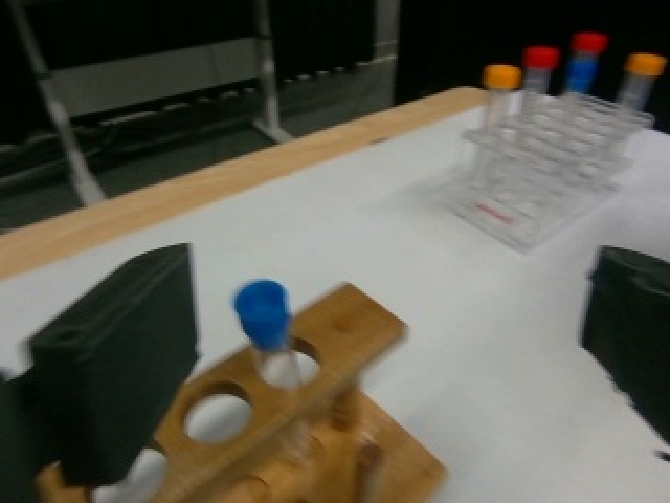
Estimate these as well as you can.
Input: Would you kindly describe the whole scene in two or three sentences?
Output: A wooden rack with round holes stands on a white table with a wooden edge, holding a clear tube with a blue cap. Further back is a transparent rack with tubes that have red and orange caps, and dark gripper fingers show at the left and right. Behind the table are a dark background and a light-coloured metal frame.
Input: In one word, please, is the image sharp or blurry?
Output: Blurry
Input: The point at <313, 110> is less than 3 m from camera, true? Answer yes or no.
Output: yes
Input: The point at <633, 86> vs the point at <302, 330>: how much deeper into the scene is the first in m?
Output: Estimated 0.182 m.
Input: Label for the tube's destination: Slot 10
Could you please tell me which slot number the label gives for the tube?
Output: The label gives slot 10.
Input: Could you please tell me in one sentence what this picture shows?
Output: It shows a white tabletop with a wooden rack holding a blue-capped tube in front and a clear rack of tubes with colourful caps further back.
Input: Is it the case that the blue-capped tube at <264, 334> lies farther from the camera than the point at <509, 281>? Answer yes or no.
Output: no
